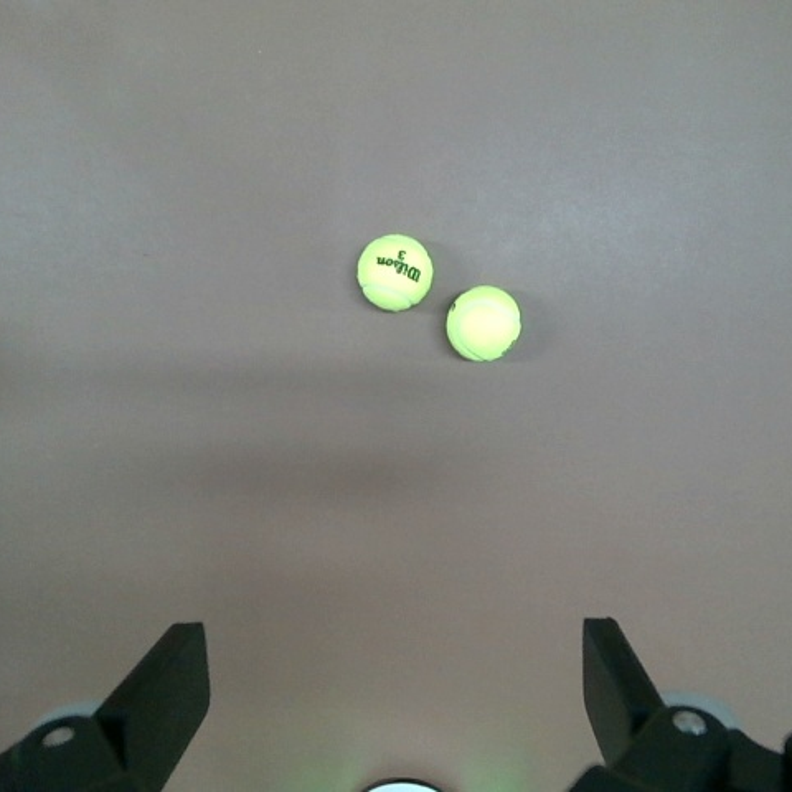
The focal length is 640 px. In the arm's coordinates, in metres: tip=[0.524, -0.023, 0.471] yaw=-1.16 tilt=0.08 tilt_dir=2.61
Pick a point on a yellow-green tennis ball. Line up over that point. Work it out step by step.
Yellow-green tennis ball: at (395, 271)
Where the gripper would land: (453, 380)
Gap right in the image ≈ -0.048 m
Gap up in the image ≈ 0.105 m
Image right, in the arm's axes = (cos(yaw), sin(yaw)) = (cos(-1.16), sin(-1.16)) = (0.399, -0.917)
Image up, in the arm's axes = (-sin(yaw), cos(yaw)) = (0.917, 0.399)
Move = gap right × image right + gap up × image up = -0.048 × (0.399, -0.917) + 0.105 × (0.917, 0.399) = (0.077, 0.086) m
Goal = tip + move = (0.524, -0.023) + (0.077, 0.086) = (0.601, 0.063) m
Distance to move = √(0.077² + 0.086²) = 0.115 m
Already lined up (within 0.02 m)? 0.115 ≥ 0.02, so no
